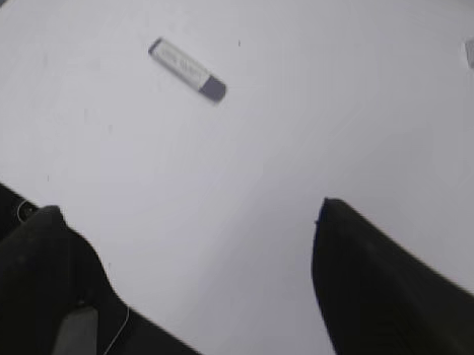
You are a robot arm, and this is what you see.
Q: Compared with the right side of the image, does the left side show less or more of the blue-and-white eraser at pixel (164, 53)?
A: More.
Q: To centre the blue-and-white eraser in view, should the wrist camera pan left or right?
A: Left.
